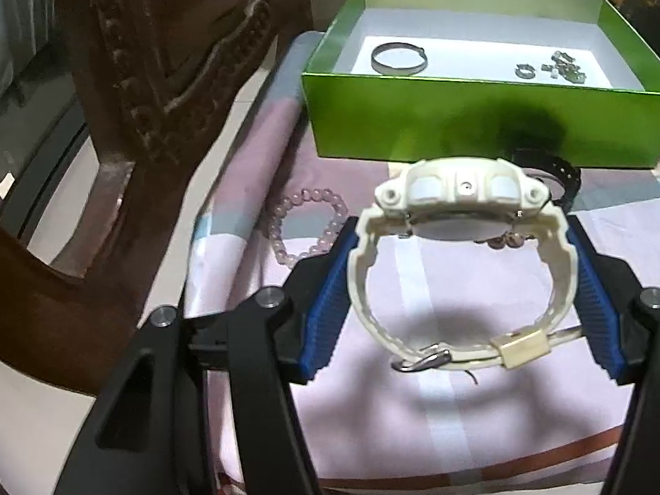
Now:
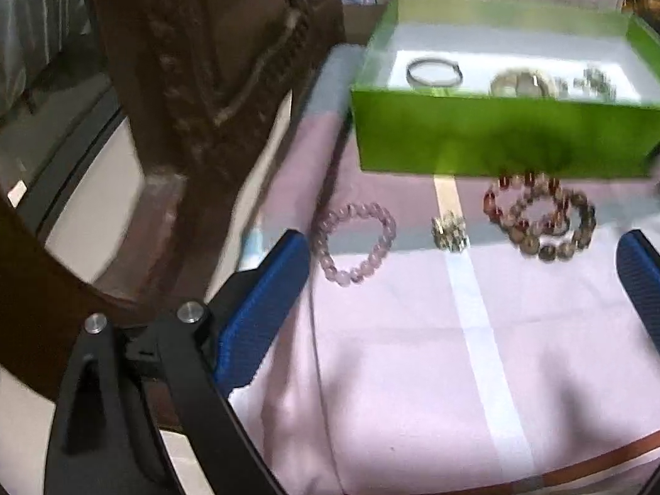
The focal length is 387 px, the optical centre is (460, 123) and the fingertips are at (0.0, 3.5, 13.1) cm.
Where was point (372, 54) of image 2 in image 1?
[331, 39]
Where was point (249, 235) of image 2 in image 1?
[201, 219]
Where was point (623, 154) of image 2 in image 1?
[589, 140]
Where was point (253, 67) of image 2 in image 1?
[207, 57]
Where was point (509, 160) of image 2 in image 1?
[471, 145]
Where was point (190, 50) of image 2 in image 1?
[141, 43]
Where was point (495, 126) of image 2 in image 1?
[456, 111]
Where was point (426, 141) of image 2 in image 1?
[385, 126]
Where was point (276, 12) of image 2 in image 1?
[234, 1]
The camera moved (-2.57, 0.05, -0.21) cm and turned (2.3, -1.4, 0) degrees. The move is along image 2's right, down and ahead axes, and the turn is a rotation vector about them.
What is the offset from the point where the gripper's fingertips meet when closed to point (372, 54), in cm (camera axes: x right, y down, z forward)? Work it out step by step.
Same point in image 1: (331, 39)
Lens distortion: too large to triangulate
Depth by eye ≈ 29.7 cm
Right of the camera ≈ -6.9 cm
Down from the camera ≈ -5.4 cm
From the fingertips = (right, down, depth) - fingertips = (-6.9, -5.4, 29.7) - (0.0, 3.5, 13.1) = (-6.9, -8.9, 16.6) cm
Would the fingertips close on that exact spot? no
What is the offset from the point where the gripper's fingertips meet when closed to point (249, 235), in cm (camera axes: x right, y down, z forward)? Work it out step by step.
Same point in image 1: (201, 219)
Lens distortion: too large to triangulate
Depth by eye ≈ 17.3 cm
Right of the camera ≈ -10.9 cm
Down from the camera ≈ 5.8 cm
From the fingertips = (right, down, depth) - fingertips = (-10.9, 5.8, 17.3) - (0.0, 3.5, 13.1) = (-10.9, 2.3, 4.2) cm
Would the fingertips close on that exact spot? no
